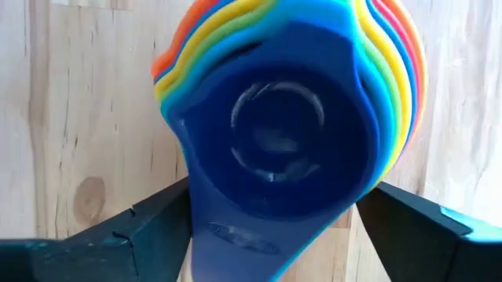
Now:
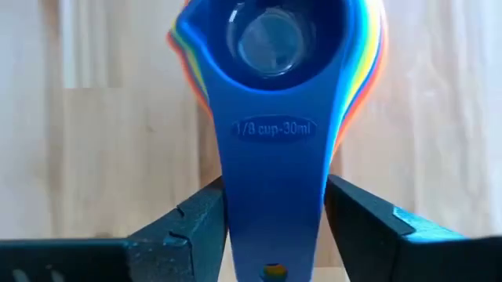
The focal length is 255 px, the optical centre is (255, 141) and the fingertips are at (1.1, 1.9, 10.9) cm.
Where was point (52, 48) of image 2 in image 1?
out of view
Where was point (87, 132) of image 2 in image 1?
[79, 60]
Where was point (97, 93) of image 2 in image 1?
[94, 13]
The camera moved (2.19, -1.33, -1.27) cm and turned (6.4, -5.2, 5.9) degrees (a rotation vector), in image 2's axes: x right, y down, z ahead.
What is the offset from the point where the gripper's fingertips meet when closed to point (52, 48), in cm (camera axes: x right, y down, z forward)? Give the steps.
In image 1: out of view, so can't triangulate
Depth ≈ 16.4 cm
Right of the camera ≈ -13.2 cm
Down from the camera ≈ -6.1 cm
Offset = (right, down, depth) - fingertips = (-13.2, -6.1, 16.4) - (1.1, 1.9, 10.9) = (-14.3, -8.0, 5.5) cm
If I closed now, would that point be between the fingertips? no
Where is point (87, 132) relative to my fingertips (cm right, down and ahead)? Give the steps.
In image 1: (79, 60)
Lens distortion: small
Corrected for the turn = (79, 60) rotated by (-6.4, 5.2, -5.9) degrees = (110, 110)
Disparity in x = 110 - 87 = 23 px
Pixels from centre = 110 - 255 = -145 px
Depth = (focal length × move right - pixels from centre × move ahead) / disparity = (255 × 2.19 - (-145) × (-1.27)) / 23 = (558.45 - 184.15) / 23 = 374.3 / 23 = 16.3 cm
Right of the camera ≈ -10.9 cm
Down from the camera ≈ -0.6 cm
Offset = (right, down, depth) - fingertips = (-10.9, -0.6, 16.3) - (1.1, 1.9, 10.9) = (-12.0, -2.5, 5.4) cm
If I closed now, would that point be between the fingertips? no
